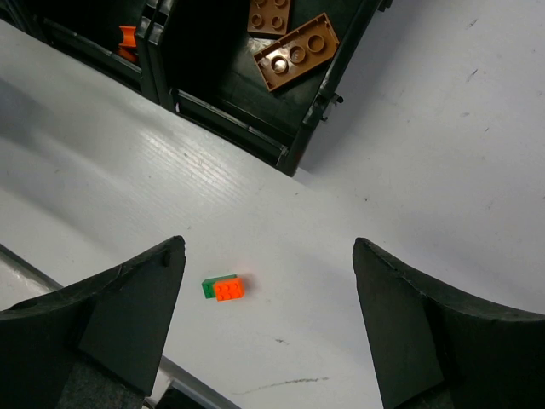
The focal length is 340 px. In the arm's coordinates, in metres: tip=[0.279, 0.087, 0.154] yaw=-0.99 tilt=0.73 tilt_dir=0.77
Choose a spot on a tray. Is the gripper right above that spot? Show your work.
Tray: at (255, 129)
Where the gripper would land: (303, 197)
Offset right in the picture ≈ -0.031 m
Offset up in the picture ≈ 0.056 m
Picture right, in the arm's axes = (cos(yaw), sin(yaw)) = (cos(-0.99), sin(-0.99)) = (0.549, -0.836)
Picture up, in the arm's axes = (-sin(yaw), cos(yaw)) = (0.836, 0.549)
Move = offset right × picture right + offset up × picture up = -0.031 × (0.549, -0.836) + 0.056 × (0.836, 0.549) = (0.030, 0.057) m
Target = tip + move = (0.279, 0.087) + (0.030, 0.057) = (0.309, 0.144) m
Length of the move = √(0.030² + 0.057²) = 0.064 m
Lined up (within 0.02 m)? 0.064 ≥ 0.02, so no
